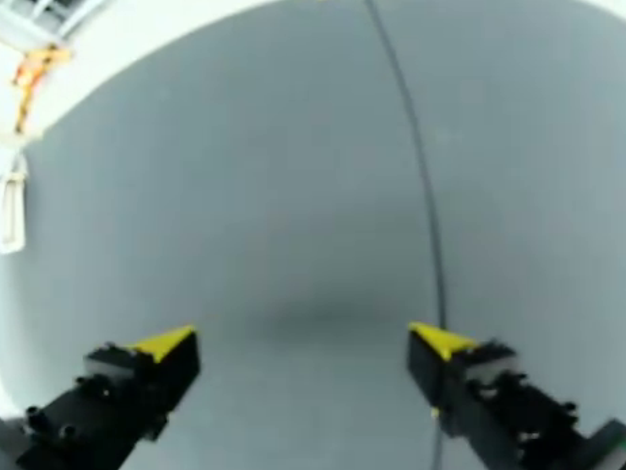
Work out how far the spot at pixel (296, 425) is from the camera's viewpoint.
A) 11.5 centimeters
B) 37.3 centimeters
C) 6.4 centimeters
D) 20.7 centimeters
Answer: D
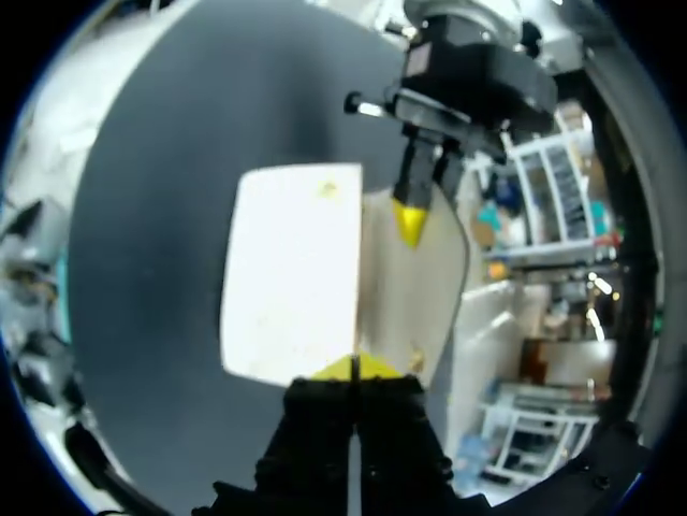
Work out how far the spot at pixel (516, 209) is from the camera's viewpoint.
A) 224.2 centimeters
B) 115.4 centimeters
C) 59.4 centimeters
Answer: A
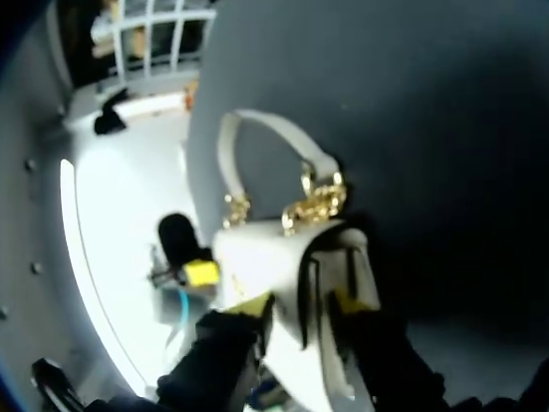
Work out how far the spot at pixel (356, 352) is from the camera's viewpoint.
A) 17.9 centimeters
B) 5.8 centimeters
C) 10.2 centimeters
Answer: B
